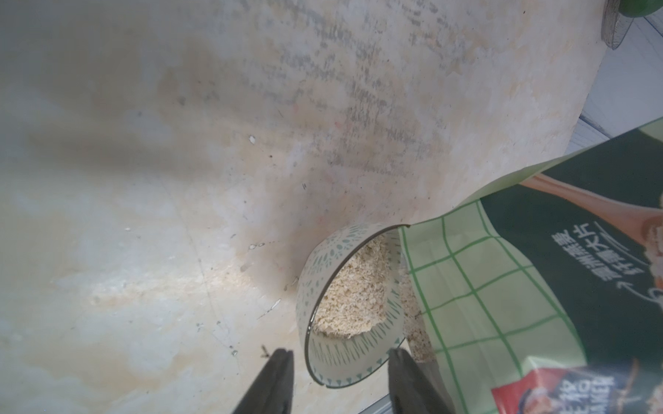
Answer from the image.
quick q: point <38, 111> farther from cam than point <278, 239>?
no
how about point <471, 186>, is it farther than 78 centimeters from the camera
no
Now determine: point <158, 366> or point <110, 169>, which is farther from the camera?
That's point <158, 366>.
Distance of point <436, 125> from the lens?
24.6 centimeters or so.
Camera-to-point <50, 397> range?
About 12.3 centimeters from the camera.
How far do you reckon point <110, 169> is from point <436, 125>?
About 24.9 centimeters.
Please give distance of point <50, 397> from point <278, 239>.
Roughly 13.6 centimeters.
